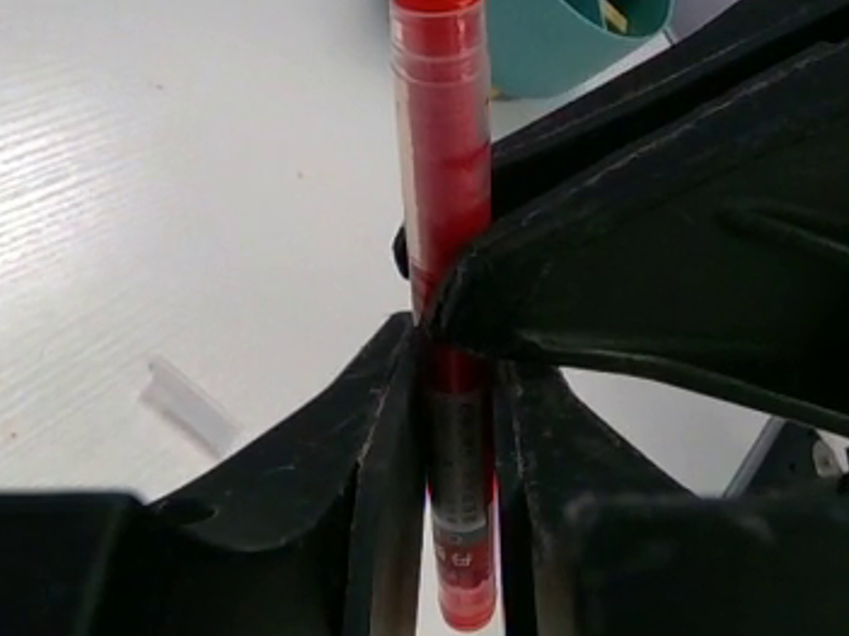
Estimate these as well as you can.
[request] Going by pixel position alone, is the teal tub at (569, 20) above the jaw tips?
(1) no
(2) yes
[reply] 2
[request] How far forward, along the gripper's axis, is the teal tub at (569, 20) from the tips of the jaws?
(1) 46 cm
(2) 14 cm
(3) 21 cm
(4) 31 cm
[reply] 4
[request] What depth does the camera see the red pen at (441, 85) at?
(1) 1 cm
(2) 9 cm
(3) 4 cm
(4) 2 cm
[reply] 2
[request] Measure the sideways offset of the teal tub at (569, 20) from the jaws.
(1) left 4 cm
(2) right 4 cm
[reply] 2
